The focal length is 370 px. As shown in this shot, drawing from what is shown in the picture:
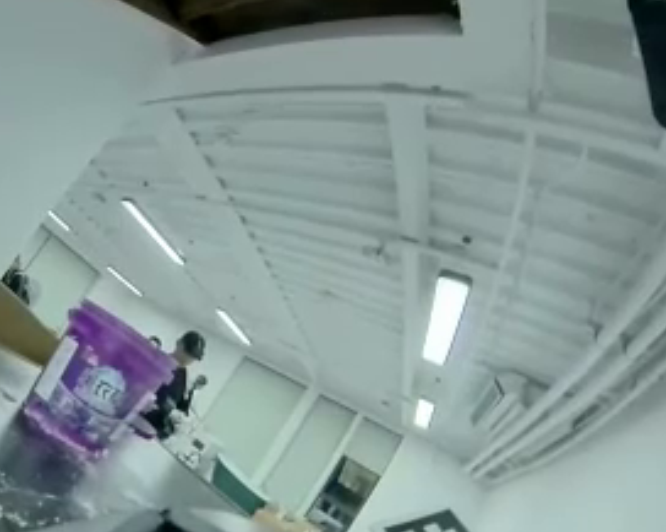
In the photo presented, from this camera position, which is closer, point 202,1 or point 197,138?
point 202,1

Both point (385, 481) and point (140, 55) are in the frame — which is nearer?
point (140, 55)

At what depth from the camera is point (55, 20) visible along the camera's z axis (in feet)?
3.521

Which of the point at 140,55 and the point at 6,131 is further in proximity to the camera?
the point at 140,55

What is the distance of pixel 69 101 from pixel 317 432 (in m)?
5.007

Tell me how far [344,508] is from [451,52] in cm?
508.9

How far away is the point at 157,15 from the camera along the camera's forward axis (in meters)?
1.460

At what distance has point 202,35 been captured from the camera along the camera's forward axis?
1729mm

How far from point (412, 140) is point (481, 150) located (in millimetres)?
352

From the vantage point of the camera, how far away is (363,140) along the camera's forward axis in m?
2.165

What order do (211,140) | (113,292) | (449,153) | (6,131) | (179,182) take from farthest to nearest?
1. (113,292)
2. (179,182)
3. (211,140)
4. (449,153)
5. (6,131)

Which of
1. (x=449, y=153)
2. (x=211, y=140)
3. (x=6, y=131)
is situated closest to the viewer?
(x=6, y=131)

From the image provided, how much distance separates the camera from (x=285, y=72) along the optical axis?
5.407 ft

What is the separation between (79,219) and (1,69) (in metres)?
3.794

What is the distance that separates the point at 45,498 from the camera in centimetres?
17.9

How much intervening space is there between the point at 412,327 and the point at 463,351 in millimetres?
459

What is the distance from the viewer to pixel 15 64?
98.4 cm

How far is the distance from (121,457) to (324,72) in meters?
1.622

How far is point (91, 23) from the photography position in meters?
1.223

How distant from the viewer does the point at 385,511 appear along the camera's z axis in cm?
451.5

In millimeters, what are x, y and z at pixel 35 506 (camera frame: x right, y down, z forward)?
(-189, 167, 160)

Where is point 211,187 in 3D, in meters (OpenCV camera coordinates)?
(-0.967, -0.686, 3.035)

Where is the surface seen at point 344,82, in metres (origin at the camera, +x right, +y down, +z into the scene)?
(0.086, -0.764, 1.598)
